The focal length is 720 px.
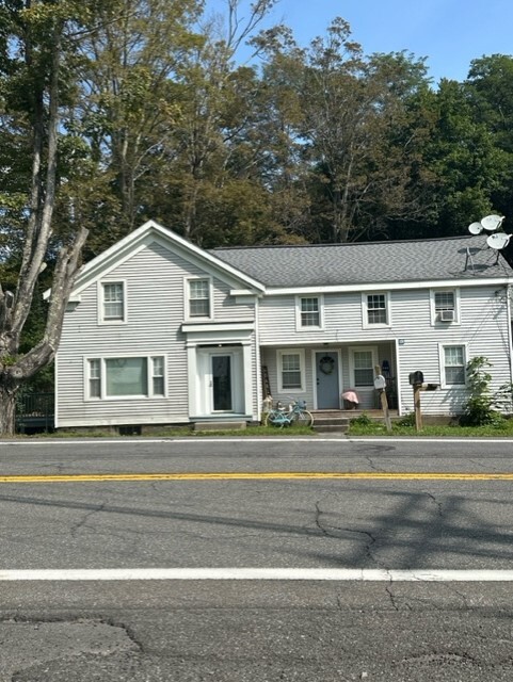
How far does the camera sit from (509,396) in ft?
82.4

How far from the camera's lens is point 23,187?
27703mm

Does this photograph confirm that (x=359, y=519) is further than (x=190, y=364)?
No

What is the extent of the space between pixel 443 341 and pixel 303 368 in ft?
16.7

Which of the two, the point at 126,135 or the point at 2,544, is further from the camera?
the point at 126,135

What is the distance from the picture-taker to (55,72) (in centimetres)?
2220

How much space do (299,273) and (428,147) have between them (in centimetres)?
2334

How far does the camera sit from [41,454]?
42.1 feet

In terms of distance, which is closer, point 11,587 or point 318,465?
point 11,587

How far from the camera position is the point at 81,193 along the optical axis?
106 feet

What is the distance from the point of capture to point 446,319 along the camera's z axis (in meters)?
25.6

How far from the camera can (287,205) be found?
40375 millimetres

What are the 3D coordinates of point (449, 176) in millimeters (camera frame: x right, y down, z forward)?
(11946, -10197, 44812)

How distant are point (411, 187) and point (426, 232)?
10.4 feet

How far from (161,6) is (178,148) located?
696cm

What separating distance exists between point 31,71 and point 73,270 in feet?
20.5

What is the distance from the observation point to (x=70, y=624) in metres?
4.73

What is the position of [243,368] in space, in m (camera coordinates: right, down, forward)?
(-0.45, 0.95, 25.20)

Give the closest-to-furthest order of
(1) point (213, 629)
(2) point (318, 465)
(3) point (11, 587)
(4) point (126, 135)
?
(1) point (213, 629) < (3) point (11, 587) < (2) point (318, 465) < (4) point (126, 135)

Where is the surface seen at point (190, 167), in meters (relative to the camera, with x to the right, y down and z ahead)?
(-3.53, -9.24, 38.62)

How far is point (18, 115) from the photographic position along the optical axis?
32219mm

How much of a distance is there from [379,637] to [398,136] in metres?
44.6

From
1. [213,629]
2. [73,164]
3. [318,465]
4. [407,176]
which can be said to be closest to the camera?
[213,629]
